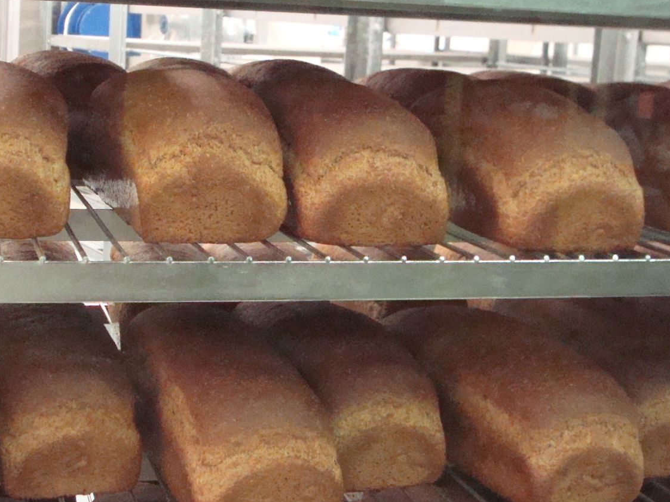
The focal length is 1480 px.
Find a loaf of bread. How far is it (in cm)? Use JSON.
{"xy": [526, 163], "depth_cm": 85.2}
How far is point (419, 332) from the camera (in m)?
0.950
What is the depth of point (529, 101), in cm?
89.2
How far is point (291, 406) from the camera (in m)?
0.829
